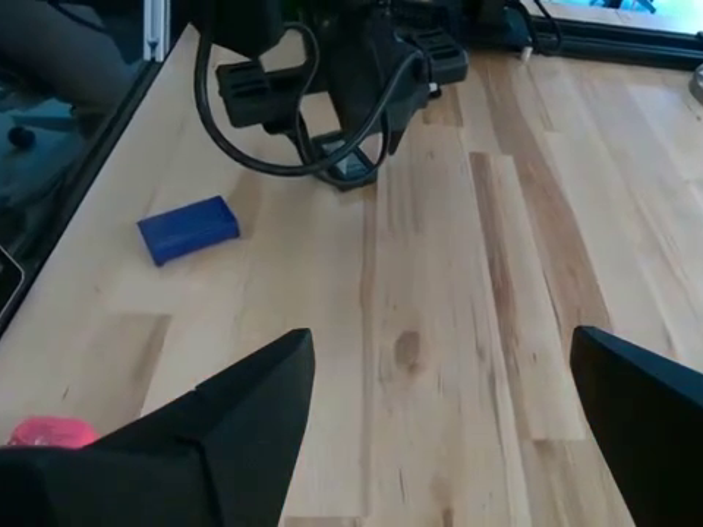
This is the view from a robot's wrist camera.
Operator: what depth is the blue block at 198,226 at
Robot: Looks like 13.4 inches.
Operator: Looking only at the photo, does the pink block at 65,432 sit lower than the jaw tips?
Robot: Yes.
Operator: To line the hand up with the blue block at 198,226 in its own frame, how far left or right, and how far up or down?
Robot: The sideways and vertical offset from the gripper's axis to the blue block at 198,226 is 6.4 inches to the left and 1.5 inches down.
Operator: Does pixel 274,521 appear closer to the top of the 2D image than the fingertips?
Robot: No.
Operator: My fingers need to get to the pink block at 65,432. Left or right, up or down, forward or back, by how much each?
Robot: It's 6.8 inches to the left, 3.8 inches down and 3.2 inches forward.
